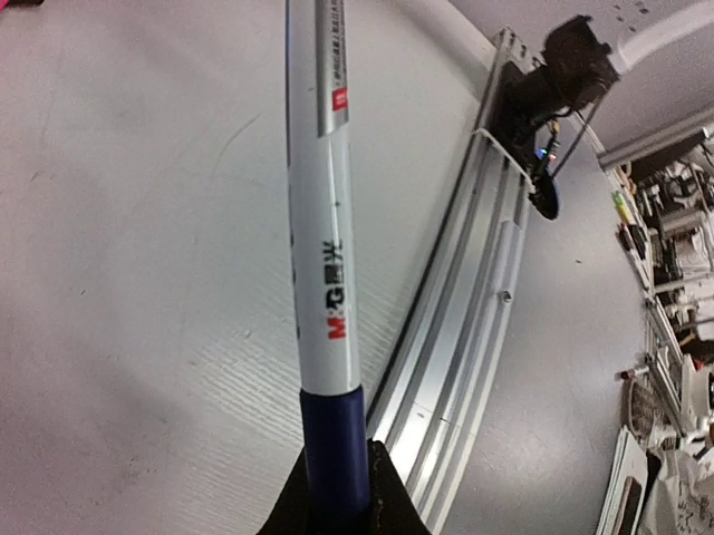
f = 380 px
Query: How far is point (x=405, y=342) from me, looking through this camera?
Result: About 25.6 cm.
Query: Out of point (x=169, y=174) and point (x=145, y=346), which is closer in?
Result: The closer one is point (x=145, y=346).
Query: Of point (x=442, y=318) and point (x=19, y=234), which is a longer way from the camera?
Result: Point (x=442, y=318) is the farther one.
